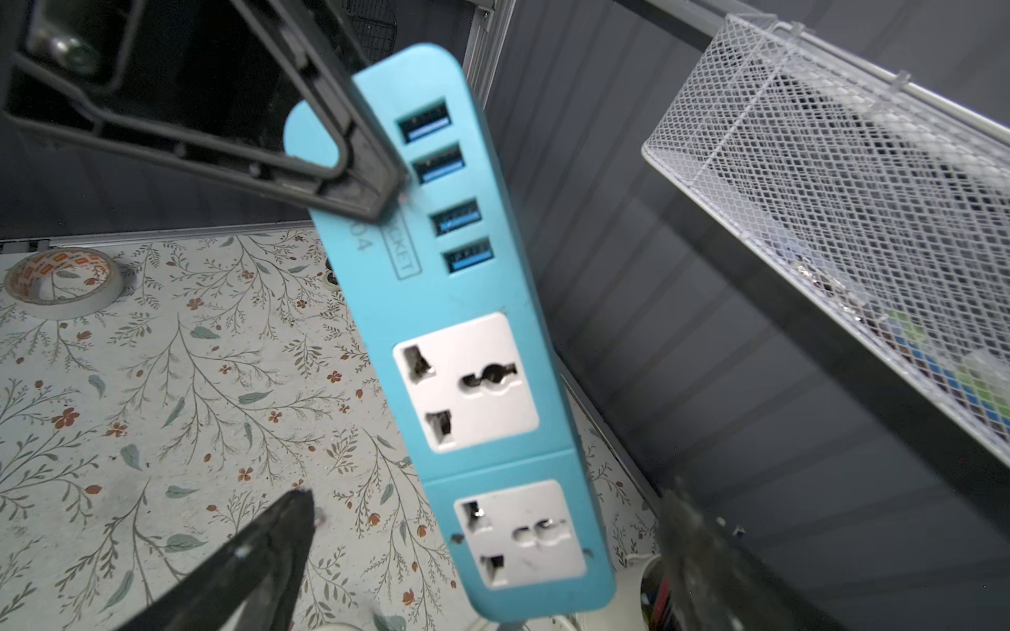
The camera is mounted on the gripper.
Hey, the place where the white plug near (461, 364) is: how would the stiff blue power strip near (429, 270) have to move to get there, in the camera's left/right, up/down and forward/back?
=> Right 0.8 cm, then down 2.4 cm, then forward 0.6 cm
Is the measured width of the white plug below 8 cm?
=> Yes
